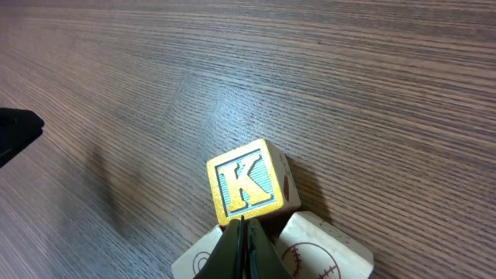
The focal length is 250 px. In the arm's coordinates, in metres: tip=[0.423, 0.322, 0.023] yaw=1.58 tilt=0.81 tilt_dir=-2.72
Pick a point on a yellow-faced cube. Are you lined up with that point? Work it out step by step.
Yellow-faced cube: pixel (246, 186)
Spot straight below the gripper: (269, 227)
Gap right in the image: about -0.001 m
Gap up in the image: about 0.017 m
Image right, in the arm's axes = (cos(yaw), sin(yaw)) = (cos(1.58), sin(1.58)) = (-0.009, 1.000)
Image up, in the arm's axes = (-sin(yaw), cos(yaw)) = (-1.000, -0.009)
Move = gap right * image right + gap up * image up = -0.001 * (-0.009, 1.000) + 0.017 * (-1.000, -0.009) = (-0.017, -0.001) m
Goal = tip + move = (0.423, 0.322) + (-0.017, -0.001) = (0.406, 0.321) m
Distance to move = sqrt((-0.017)^2 + (-0.001)^2) = 0.017 m
Lined up (within 0.02 m)? 0.017 < 0.02, so yes
